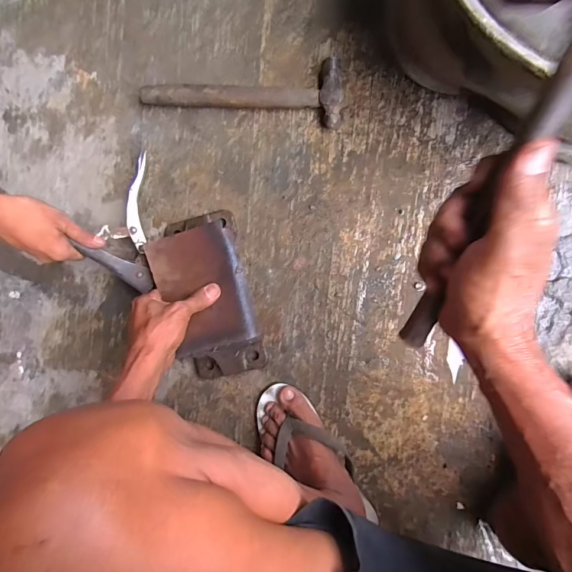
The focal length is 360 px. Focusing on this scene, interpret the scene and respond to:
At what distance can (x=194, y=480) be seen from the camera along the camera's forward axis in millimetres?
221

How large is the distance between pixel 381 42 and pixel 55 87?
50.8 centimetres

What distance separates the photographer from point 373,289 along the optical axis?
0.52m

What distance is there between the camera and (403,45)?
48.2 cm

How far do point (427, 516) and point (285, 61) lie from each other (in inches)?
27.09

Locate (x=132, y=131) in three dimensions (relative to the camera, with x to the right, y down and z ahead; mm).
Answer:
(-236, -238, 559)

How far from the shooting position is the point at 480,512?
51.1 centimetres

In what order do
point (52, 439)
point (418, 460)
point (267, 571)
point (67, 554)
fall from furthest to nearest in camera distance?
point (418, 460) → point (267, 571) → point (52, 439) → point (67, 554)

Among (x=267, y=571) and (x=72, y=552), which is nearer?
(x=72, y=552)

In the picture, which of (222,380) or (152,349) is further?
(222,380)

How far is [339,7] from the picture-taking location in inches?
20.18

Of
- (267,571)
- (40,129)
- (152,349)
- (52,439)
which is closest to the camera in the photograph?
(52,439)

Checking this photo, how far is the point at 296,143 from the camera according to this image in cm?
52.5

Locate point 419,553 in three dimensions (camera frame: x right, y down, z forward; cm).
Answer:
(12.8, 25.6, 34.7)

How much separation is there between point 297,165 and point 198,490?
434mm

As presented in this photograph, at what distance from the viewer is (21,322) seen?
0.60 meters

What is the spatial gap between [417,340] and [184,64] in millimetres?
524

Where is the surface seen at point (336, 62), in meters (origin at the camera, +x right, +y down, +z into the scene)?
(0.068, -0.303, 0.490)

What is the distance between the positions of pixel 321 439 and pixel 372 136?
0.43 metres

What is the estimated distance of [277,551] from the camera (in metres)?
0.25

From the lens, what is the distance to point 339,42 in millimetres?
514

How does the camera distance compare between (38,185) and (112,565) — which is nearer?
(112,565)

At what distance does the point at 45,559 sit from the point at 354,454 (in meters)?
0.44
